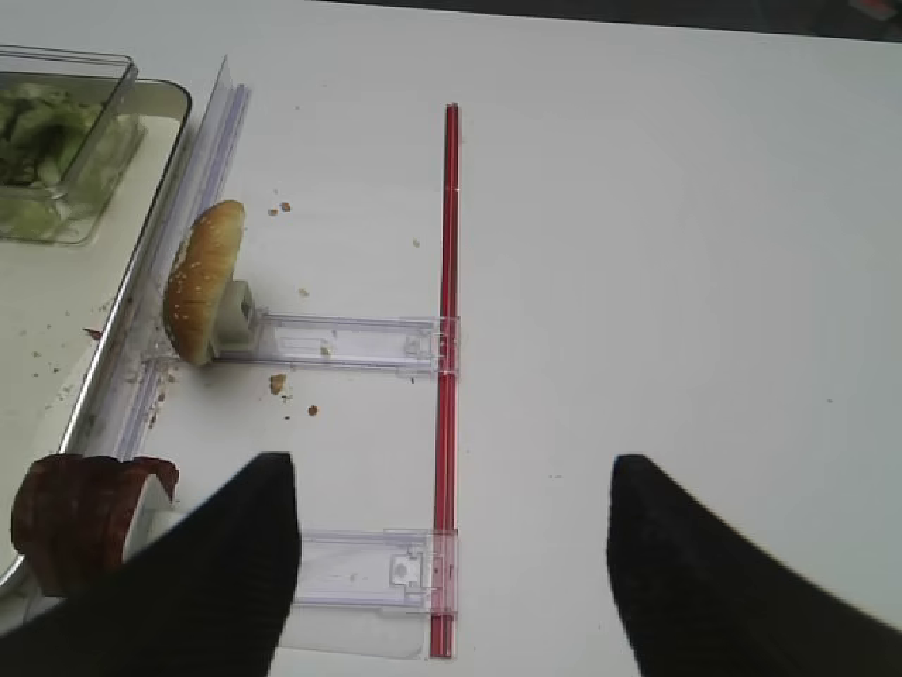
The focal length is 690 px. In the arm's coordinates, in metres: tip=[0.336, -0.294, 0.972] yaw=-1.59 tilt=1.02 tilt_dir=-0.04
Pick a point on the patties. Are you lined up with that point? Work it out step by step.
Patties: at (78, 515)
Spot straight below the gripper: below the picture
Error right in the picture ≈ -0.141 m
Error up in the picture ≈ 0.057 m
Picture right, in the arm's axes = (cos(yaw), sin(yaw)) = (cos(-1.59), sin(-1.59)) = (-0.019, -1.000)
Picture up, in the arm's axes = (-sin(yaw), cos(yaw)) = (1.000, -0.019)
Move = error right × picture right + error up × picture up = -0.141 × (-0.019, -1.000) + 0.057 × (1.000, -0.019) = (0.060, 0.140) m
Target = tip + move = (0.336, -0.294) + (0.060, 0.140) = (0.396, -0.154) m
Length of the move = √(0.060² + 0.140²) = 0.152 m
Lined up (within 0.02 m)? 0.152 ≥ 0.02, so no
